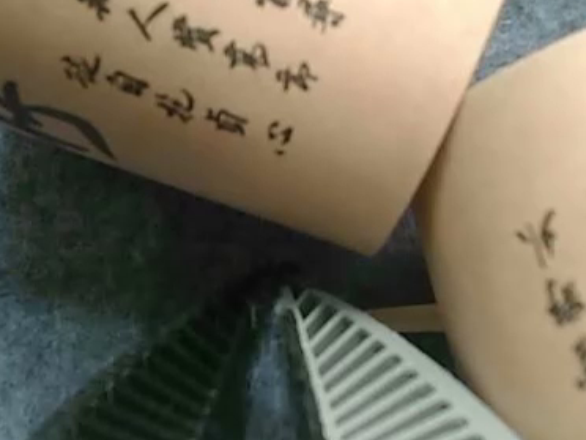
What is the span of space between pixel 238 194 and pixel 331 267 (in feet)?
0.152

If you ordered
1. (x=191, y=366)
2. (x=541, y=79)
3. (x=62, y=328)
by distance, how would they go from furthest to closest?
(x=62, y=328)
(x=191, y=366)
(x=541, y=79)

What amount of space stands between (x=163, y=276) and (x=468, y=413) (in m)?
0.074

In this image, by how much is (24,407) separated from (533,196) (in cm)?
11.1

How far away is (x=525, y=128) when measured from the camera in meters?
0.080

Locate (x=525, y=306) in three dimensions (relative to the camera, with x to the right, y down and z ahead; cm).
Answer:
(2.6, 1.0, 8.1)

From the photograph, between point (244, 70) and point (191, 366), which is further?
point (191, 366)

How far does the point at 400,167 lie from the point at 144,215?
0.234ft

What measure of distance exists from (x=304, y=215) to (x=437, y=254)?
0.018 meters

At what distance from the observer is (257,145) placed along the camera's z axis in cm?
8.6

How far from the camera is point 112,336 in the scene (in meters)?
0.143

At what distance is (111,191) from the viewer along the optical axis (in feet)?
0.472

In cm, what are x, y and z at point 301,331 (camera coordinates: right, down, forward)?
(0.1, 1.7, 10.8)

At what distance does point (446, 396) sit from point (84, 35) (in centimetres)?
6.1

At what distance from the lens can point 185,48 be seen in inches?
3.15

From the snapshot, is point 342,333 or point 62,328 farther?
point 62,328

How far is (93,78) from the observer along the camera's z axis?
0.083 meters

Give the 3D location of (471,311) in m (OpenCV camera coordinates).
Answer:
(0.022, 0.011, 0.088)

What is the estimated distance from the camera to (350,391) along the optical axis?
0.094 m

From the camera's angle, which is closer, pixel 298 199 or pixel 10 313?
pixel 298 199

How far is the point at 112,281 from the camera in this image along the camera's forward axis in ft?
0.470

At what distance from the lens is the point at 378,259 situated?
13.6cm

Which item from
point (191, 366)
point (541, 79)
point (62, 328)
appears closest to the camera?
point (541, 79)
